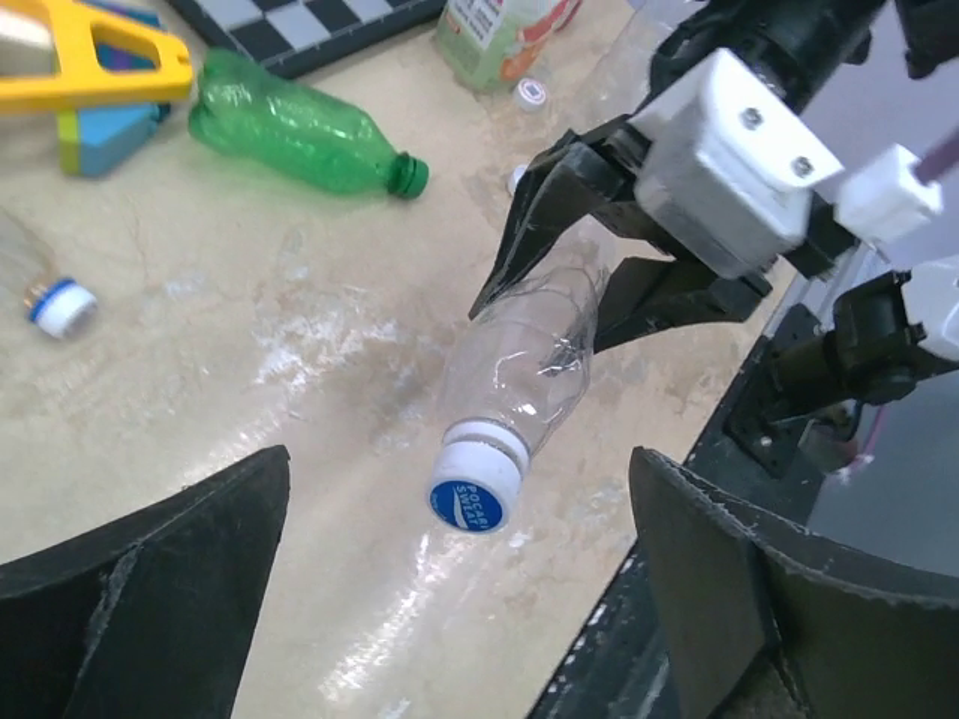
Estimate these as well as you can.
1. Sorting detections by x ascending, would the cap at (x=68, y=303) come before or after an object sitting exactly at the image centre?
before
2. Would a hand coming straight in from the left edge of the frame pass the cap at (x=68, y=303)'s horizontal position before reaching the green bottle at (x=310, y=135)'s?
yes
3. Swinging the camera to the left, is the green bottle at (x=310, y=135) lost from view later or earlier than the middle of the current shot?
later
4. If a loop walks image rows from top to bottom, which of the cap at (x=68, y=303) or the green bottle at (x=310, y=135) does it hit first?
the green bottle
